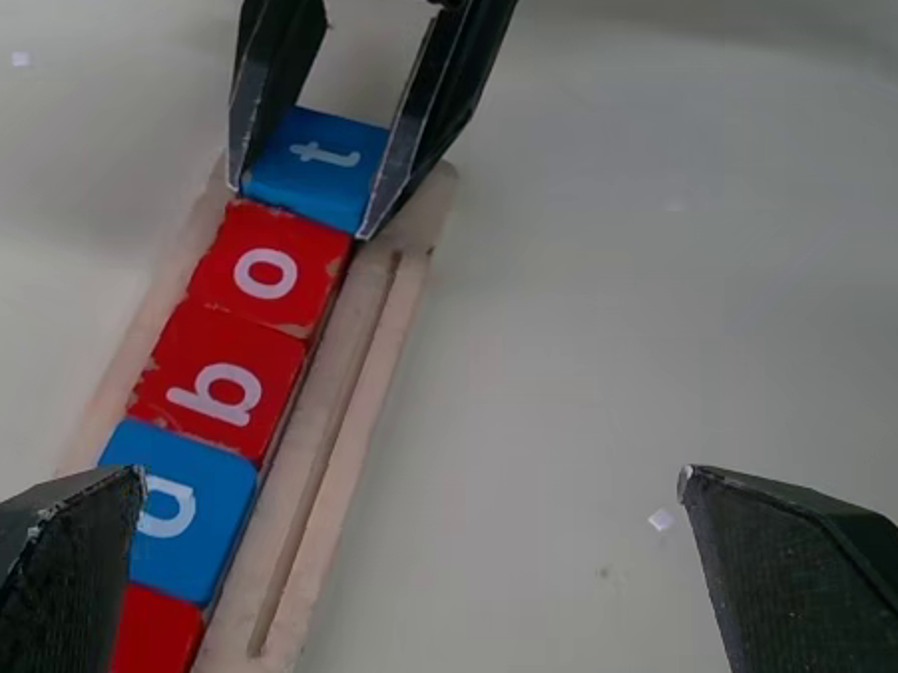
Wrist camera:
[request] Is the red tile under 7.4cm across? (yes/no)
[reply] yes
[request] Relative to the blue block near (x=313, y=172), how far left/right, up/down and forward/back is the red tile near (x=220, y=377), using the camera's directions? Give it in cm.
[reply] left 1.9cm, down 5.1cm, back 2.1cm
[request] is the blue block near (x=313, y=172) more than 4cm across
(yes/no)
[reply] no
